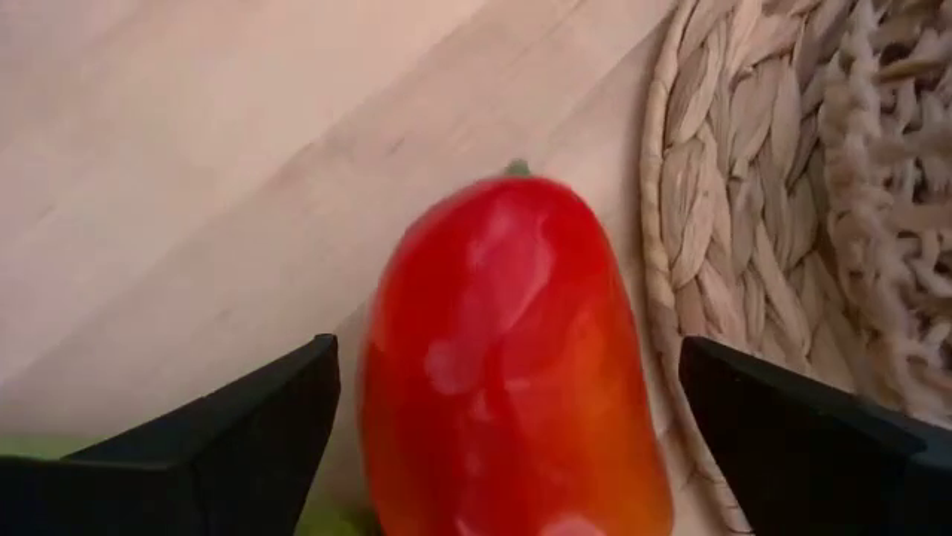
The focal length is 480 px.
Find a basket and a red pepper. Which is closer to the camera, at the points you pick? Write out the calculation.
Basket: pixel (798, 142), depth ≈ 16.0 cm
Red pepper: pixel (510, 451), depth ≈ 8.1 cm
Depths: 8.1 < 16.0
Answer: red pepper
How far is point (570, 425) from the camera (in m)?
0.083
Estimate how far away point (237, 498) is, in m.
0.066
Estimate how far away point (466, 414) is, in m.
0.082
